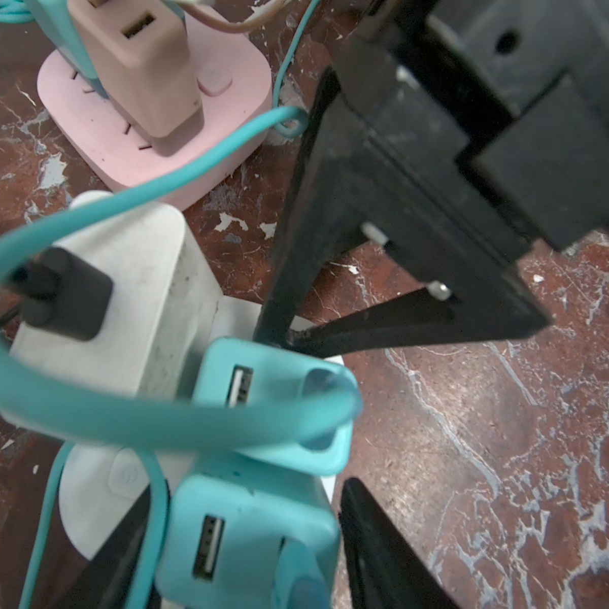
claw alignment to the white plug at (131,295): 2.8 centimetres to the left, 5.4 centimetres up
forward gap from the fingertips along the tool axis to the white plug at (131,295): 1.0 centimetres
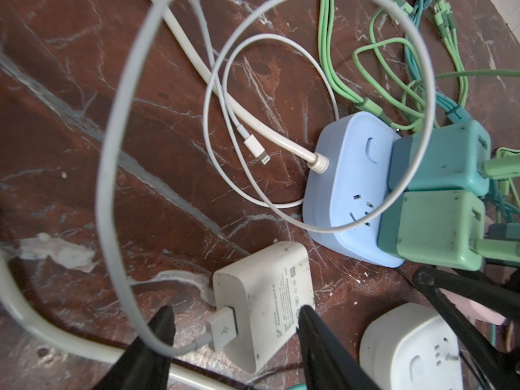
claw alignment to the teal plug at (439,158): 13.0 centimetres to the right, 4.4 centimetres up
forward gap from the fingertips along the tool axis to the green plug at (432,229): 4.5 centimetres
